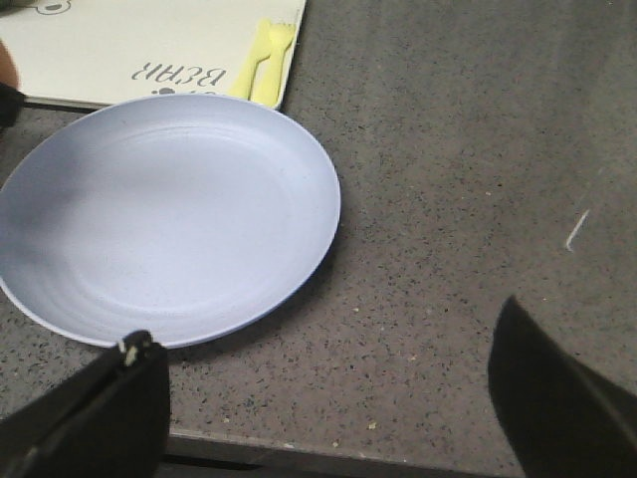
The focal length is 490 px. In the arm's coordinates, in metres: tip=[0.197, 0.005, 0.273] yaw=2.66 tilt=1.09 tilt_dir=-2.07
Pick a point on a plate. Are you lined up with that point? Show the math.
Plate: at (171, 216)
Spot straight below the gripper: below the image
Gap right in the image ≈ -0.105 m
Gap up in the image ≈ 0.191 m
Image right, in the arm's axes = (cos(yaw), sin(yaw)) = (cos(2.66), sin(2.66)) = (-0.886, 0.463)
Image up, in the arm's axes = (-sin(yaw), cos(yaw)) = (-0.463, -0.886)
Move = gap right * image right + gap up * image up = -0.105 * (-0.886, 0.463) + 0.191 * (-0.463, -0.886) = (0.005, -0.218) m
Goal = tip + move = (0.197, 0.005) + (0.005, -0.218) = (0.202, -0.213) m
Length of the move = sqrt(0.005^2 + (-0.218)^2) = 0.218 m
Lined up (within 0.02 m)? 0.218 >= 0.02, so no
